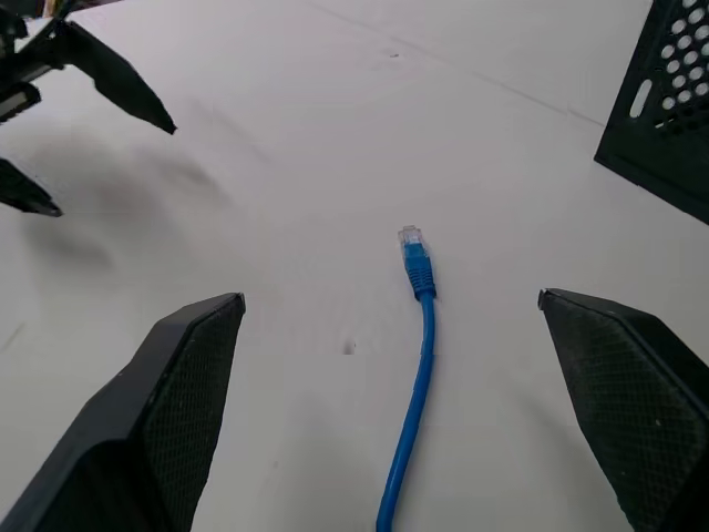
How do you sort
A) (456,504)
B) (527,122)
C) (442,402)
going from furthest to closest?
(527,122), (442,402), (456,504)

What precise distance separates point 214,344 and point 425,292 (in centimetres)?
12.4

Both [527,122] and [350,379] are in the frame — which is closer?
[350,379]

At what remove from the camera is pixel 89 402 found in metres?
0.061

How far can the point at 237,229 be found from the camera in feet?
0.771

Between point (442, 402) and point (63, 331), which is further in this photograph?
point (63, 331)

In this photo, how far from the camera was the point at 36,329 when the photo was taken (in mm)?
201

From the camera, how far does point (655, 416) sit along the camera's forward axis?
2.54 inches

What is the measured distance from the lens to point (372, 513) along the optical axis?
0.134 m

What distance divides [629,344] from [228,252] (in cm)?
18.9

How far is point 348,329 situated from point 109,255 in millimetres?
138

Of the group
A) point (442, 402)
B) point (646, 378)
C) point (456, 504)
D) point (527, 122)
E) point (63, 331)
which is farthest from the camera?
point (527, 122)

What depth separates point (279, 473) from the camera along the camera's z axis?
5.63 inches

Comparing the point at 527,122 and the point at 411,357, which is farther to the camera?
the point at 527,122

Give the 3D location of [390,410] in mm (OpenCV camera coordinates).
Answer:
(15, 52, 158)

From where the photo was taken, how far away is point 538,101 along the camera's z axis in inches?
12.06

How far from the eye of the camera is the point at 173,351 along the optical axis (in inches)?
2.71

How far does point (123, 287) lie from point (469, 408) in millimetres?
169

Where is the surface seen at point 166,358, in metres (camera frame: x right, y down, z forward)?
(-0.028, 0.014, 0.067)

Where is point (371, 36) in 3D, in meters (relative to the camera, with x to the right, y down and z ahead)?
(0.021, -0.221, 0.415)

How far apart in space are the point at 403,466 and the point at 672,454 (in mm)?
93

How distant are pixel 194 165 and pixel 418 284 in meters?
0.170

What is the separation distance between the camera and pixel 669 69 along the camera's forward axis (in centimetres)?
20.0
